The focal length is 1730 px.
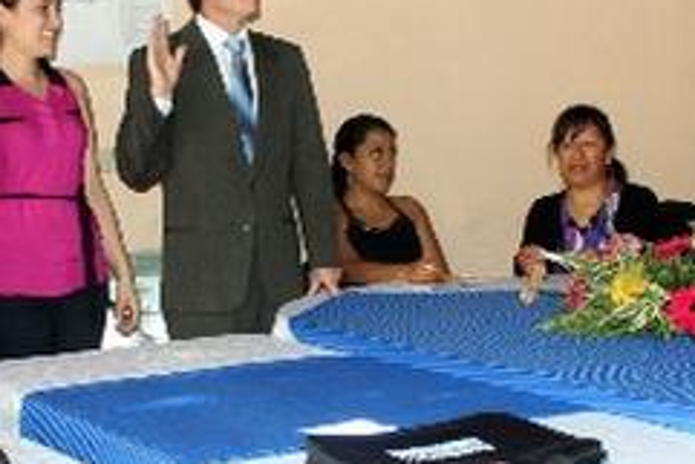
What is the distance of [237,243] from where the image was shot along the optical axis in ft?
13.6

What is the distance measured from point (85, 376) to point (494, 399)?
730mm

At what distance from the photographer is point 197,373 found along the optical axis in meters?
2.95

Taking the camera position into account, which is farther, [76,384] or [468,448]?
[76,384]

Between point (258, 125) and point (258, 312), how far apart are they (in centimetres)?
46

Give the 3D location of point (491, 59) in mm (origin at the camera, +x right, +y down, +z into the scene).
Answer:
(499, -601, 6116)

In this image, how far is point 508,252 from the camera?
244 inches

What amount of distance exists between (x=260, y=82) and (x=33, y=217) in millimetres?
669

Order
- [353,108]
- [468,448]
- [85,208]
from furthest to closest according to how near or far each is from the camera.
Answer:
[353,108]
[85,208]
[468,448]

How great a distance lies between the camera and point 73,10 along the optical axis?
5.37 metres

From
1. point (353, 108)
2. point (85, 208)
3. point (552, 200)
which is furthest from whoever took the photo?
point (353, 108)

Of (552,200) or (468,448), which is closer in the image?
(468,448)

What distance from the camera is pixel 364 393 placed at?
8.99ft

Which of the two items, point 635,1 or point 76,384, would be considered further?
point 635,1

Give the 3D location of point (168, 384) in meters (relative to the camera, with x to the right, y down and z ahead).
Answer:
(-0.29, 0.25, 2.84)

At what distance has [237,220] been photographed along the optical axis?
415cm

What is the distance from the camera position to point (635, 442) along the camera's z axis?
2.36 m

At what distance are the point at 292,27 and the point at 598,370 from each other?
10.3 feet

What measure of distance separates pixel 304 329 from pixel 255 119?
937 mm

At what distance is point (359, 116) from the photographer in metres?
5.49

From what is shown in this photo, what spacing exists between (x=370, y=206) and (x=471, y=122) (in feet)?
3.04

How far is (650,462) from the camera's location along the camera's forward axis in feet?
7.35

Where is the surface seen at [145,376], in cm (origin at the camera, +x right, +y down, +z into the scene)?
(-34, 25, 294)
